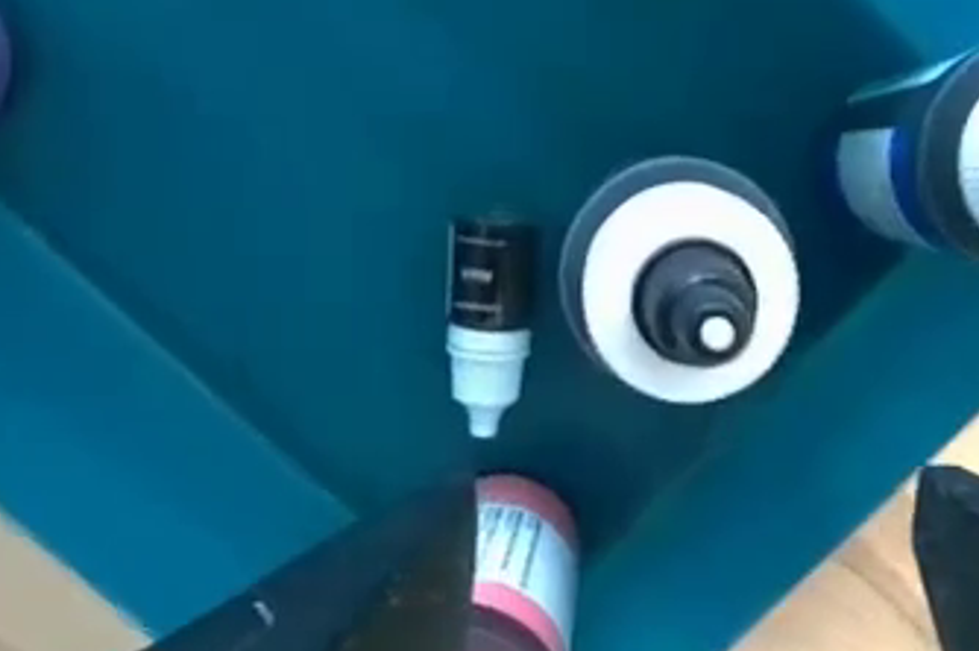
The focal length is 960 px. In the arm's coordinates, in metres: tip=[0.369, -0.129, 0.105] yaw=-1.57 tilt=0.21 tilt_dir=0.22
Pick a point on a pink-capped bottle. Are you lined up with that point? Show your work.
Pink-capped bottle: pixel (517, 564)
Where the gripper would land: (699, 363)
Error right in the picture ≈ -0.034 m
Error up in the picture ≈ -0.030 m
Picture right, in the arm's axes = (cos(yaw), sin(yaw)) = (cos(-1.57), sin(-1.57)) = (0.001, -1.000)
Picture up, in the arm's axes = (-sin(yaw), cos(yaw)) = (1.000, 0.001)
Move = error right · picture right + error up · picture up = -0.034 · (0.001, -1.000) + (-0.030) · (1.000, 0.001) = (-0.030, 0.034) m
Goal = tip + move = (0.369, -0.129) + (-0.030, 0.034) = (0.339, -0.095) m
Length of the move = √((-0.030)² + 0.034²) = 0.045 m
Lined up (within 0.02 m)? 0.045 ≥ 0.02, so no
